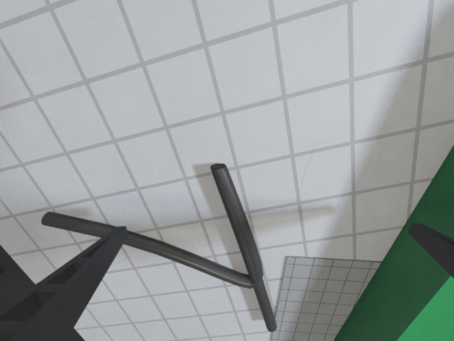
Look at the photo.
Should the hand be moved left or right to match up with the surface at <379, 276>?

right

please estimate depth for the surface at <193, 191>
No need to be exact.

4 inches

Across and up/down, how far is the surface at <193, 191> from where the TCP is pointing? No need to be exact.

left 1 inch, then up 0 inches

